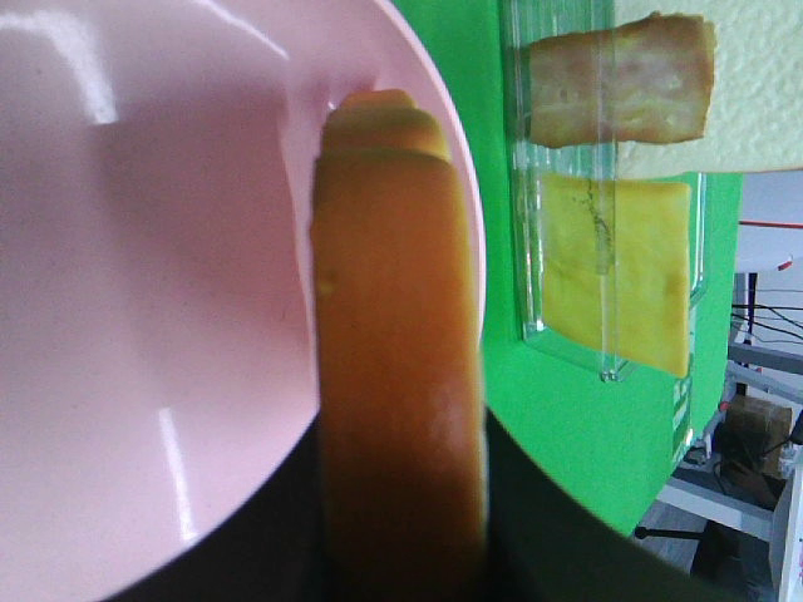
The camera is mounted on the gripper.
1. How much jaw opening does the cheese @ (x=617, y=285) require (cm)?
That'd be about 6.7 centimetres.
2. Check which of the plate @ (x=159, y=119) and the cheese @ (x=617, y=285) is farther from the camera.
The cheese is the more distant one.
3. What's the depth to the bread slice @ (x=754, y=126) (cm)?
Roughly 30.7 centimetres from the viewpoint.
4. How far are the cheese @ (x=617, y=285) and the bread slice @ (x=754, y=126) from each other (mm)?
121 millimetres
